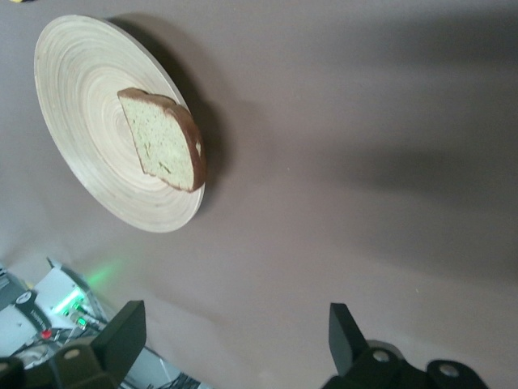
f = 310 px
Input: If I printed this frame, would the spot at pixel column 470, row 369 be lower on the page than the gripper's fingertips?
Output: yes
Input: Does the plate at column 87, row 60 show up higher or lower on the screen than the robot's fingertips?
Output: higher
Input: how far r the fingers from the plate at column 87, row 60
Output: 398 mm
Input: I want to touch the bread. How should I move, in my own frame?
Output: left 93 mm; up 97 mm; forward 204 mm
